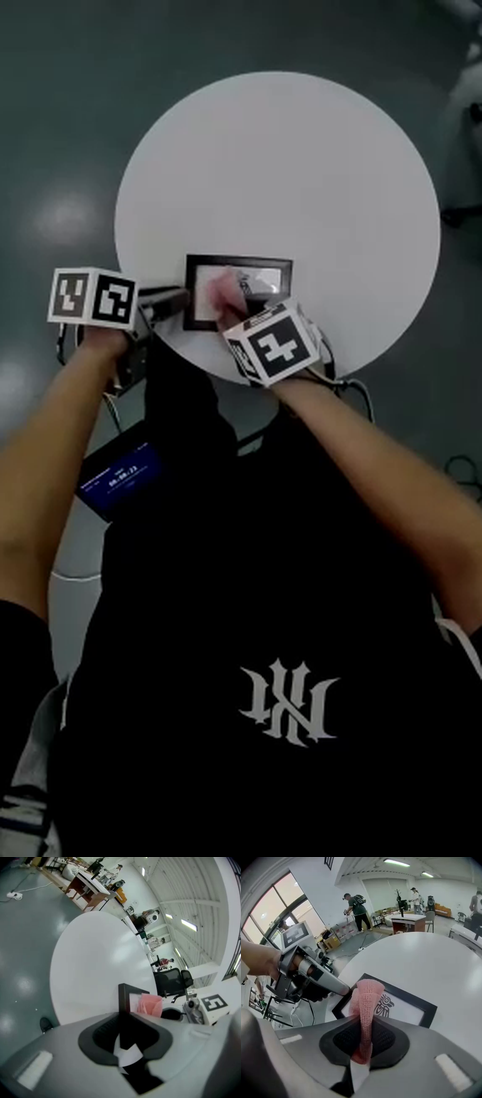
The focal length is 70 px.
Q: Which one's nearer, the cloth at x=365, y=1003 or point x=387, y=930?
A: The cloth at x=365, y=1003.
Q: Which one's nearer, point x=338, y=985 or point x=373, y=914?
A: Point x=338, y=985.
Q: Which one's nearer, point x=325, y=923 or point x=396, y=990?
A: Point x=396, y=990.
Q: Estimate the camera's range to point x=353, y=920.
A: 256 centimetres.
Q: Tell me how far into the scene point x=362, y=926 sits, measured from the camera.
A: 276 centimetres.
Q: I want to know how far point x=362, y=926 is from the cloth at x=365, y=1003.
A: 352 centimetres.
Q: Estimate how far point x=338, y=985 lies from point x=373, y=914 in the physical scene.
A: 425 centimetres.
